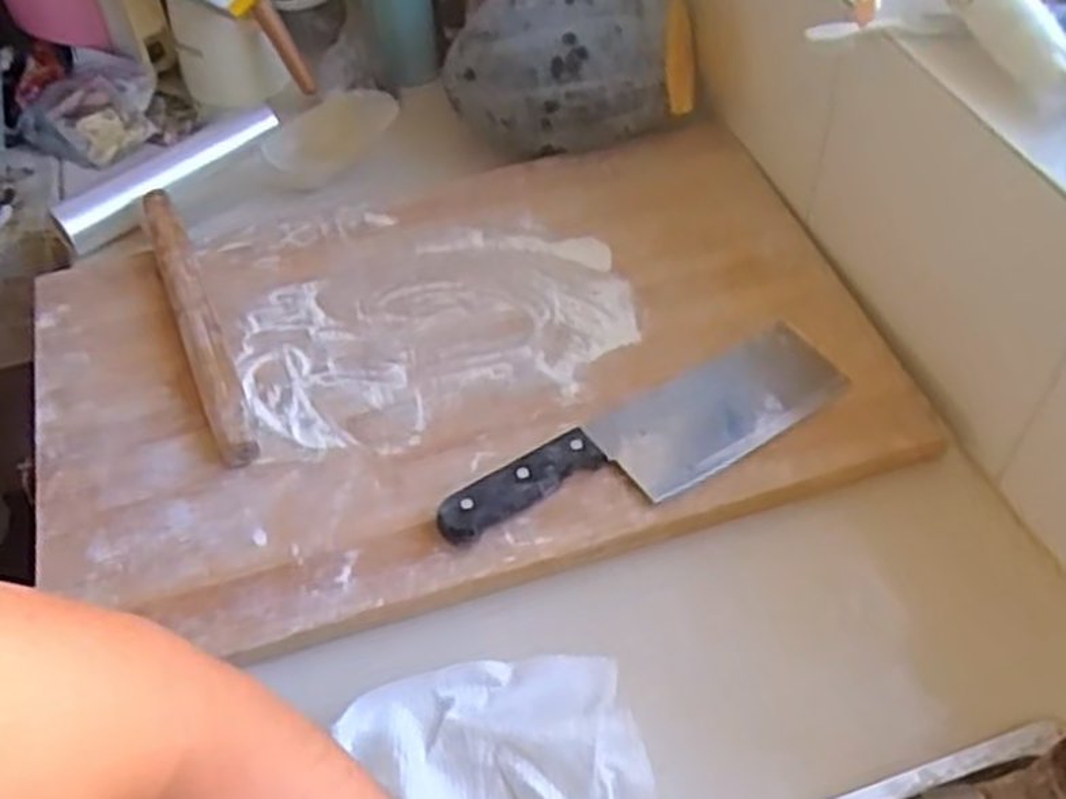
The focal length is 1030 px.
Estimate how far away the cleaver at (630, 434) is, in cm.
65.9
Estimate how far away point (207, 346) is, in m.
0.719
